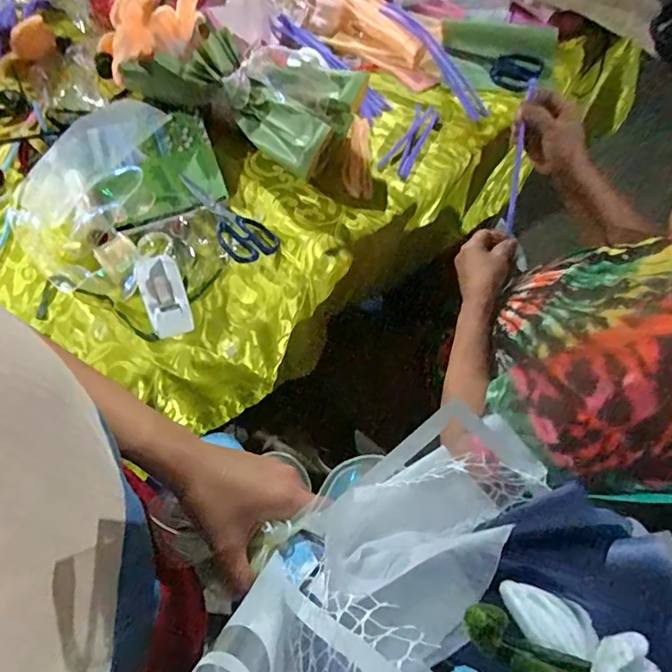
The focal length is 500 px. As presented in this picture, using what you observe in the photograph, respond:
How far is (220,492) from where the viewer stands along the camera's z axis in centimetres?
33.5

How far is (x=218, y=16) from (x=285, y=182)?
13.35 inches

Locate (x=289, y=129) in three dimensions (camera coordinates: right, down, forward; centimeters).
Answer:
(-6.8, -27.8, 70.3)

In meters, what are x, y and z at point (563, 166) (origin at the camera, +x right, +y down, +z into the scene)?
(0.328, -0.244, 0.796)

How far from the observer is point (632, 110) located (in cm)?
117.9

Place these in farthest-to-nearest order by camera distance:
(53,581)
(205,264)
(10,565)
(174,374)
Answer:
(205,264), (174,374), (53,581), (10,565)

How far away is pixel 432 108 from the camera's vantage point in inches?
33.50

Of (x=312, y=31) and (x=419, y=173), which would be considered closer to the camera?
(x=419, y=173)

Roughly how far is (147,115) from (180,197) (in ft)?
0.512

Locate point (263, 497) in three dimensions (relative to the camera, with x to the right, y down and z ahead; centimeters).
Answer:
(-5.2, 11.3, 33.9)

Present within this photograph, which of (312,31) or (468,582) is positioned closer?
(468,582)

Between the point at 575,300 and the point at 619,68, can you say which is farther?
the point at 619,68

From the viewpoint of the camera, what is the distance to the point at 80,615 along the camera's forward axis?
21.0 centimetres

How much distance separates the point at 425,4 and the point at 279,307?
2.172 ft

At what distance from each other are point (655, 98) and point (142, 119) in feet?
3.246

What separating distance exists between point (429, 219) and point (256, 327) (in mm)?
342

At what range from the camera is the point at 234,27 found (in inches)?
33.46

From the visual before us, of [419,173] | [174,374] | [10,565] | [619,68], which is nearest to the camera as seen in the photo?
[10,565]

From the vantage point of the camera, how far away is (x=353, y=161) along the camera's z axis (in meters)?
0.764

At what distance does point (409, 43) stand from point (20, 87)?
2.133 feet

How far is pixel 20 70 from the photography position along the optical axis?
2.722ft

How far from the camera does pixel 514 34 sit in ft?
3.000

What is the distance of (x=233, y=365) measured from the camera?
25.23 inches
